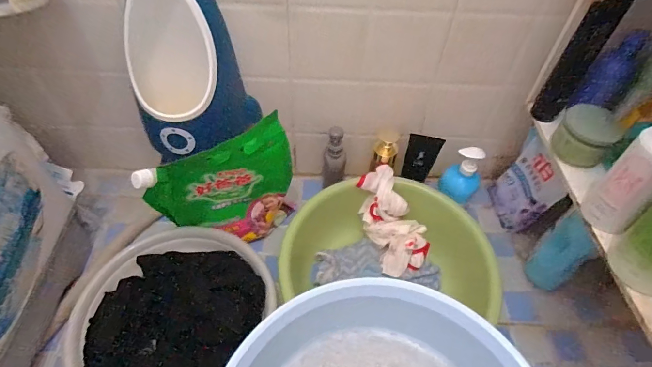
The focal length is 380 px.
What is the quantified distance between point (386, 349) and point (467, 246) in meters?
0.34

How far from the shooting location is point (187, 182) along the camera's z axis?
27.62 inches

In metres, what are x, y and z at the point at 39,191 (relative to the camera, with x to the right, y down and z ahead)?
(-0.513, 0.015, 0.672)

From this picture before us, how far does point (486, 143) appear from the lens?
36.09 inches

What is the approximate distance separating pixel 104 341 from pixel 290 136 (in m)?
0.56

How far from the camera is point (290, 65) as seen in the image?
29.99 inches

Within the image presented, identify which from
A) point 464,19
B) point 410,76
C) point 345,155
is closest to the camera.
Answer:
point 464,19

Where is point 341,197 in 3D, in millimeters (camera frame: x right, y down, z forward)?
(35, 32, 860)

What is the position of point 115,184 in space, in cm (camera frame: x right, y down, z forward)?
(-55.2, 0.3, 98.4)

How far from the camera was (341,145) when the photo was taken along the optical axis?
0.86 metres

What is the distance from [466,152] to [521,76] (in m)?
0.19

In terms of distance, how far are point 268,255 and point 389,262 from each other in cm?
27.2

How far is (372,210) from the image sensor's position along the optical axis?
844 mm

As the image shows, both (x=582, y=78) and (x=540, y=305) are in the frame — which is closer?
(x=582, y=78)

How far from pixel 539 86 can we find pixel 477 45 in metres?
0.14

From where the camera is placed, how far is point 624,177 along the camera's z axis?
494 millimetres

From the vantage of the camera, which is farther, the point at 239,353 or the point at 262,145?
the point at 262,145

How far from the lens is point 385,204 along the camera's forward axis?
0.81 meters

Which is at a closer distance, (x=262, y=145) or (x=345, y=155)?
(x=262, y=145)

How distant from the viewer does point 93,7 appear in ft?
2.33

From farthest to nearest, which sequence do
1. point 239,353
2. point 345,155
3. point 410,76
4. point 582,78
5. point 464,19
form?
point 345,155 → point 410,76 → point 464,19 → point 582,78 → point 239,353

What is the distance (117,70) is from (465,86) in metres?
0.76

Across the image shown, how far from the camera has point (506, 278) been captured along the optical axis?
2.997 feet
